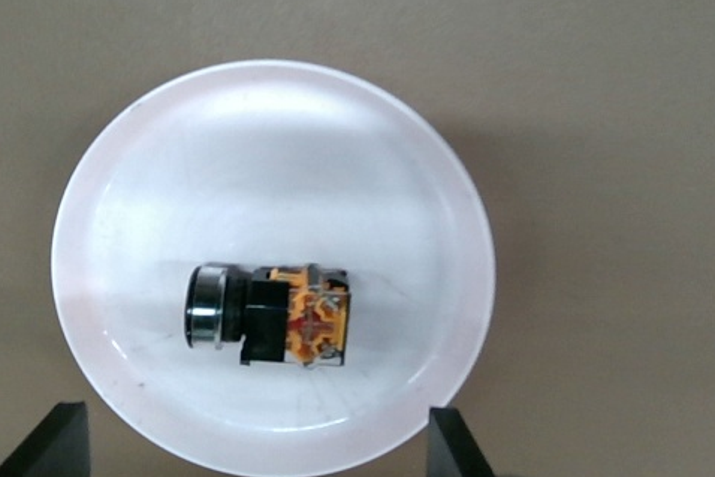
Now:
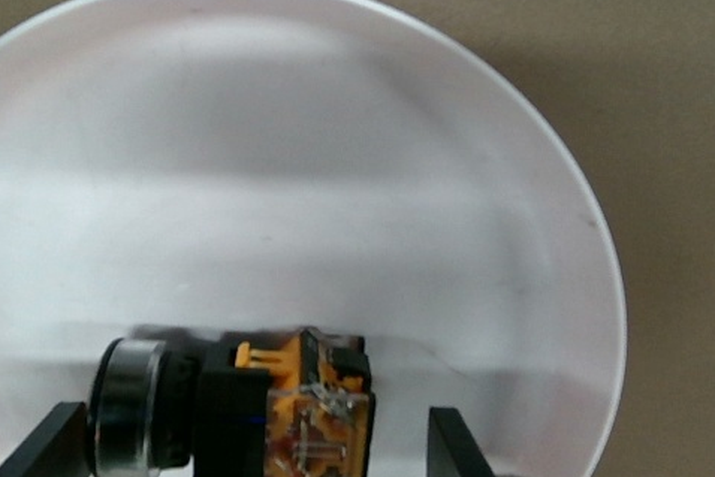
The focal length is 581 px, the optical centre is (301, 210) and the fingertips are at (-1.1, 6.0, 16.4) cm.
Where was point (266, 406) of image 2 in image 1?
[288, 299]
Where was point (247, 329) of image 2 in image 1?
[274, 265]
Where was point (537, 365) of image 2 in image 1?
[448, 292]
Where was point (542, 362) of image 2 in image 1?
[451, 291]
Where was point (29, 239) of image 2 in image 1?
[145, 209]
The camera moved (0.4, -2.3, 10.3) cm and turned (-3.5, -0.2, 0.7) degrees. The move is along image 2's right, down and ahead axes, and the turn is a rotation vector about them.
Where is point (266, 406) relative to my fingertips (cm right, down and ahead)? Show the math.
In image 1: (288, 299)
Lens distortion: small
Without the rotation = (288, 299) rotated by (3.5, 0.2, -0.7) degrees = (291, 263)
Disparity in y = 263 - 406 = -143 px
Pixels from centre = 263 - 210 = 53 px
Depth = (focal length * move down - pixels from centre * move ahead) / disparity = (581 * (-2.3) - 53 * 10.3) / (-143) = (-1336.3 - 545.9) / (-143) = -1882.2 / (-143) = 13.2 cm
Right of the camera = (x - centre x) * depth / focal length = (266 - 301) * 13.2 / 581 = -0.8 cm
Down from the camera = (y - centre y) * depth / focal length = (406 - 210) * 13.2 / 581 = 4.5 cm
Offset = (right, down, depth) - fingertips = (-0.8, 4.5, 13.2) - (-1.1, 6.0, 16.4) = (0.3, -1.5, -3.2) cm
Would closing now pinch that exact spot? no
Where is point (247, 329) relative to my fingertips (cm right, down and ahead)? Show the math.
In image 1: (274, 265)
Lens distortion: small
Without the rotation = (274, 265) rotated by (3.5, 0.2, -0.7) degrees = (277, 230)
Disparity in y = 230 - 329 = -99 px
Pixels from centre = 230 - 210 = 20 px
Depth = (focal length * move down - pixels from centre * move ahead) / disparity = (581 * (-2.3) - 20 * 10.3) / (-99) = (-1336.3 - 206) / (-99) = -1542.3 / (-99) = 15.6 cm
Right of the camera = (x - centre x) * depth / focal length = (247 - 301) * 15.6 / 581 = -1.4 cm
Down from the camera = (y - centre y) * depth / focal length = (329 - 210) * 15.6 / 581 = 3.2 cm
Offset = (right, down, depth) - fingertips = (-1.4, 3.2, 15.6) - (-1.1, 6.0, 16.4) = (-0.3, -2.8, -0.8) cm
Would closing now pinch that exact spot? no
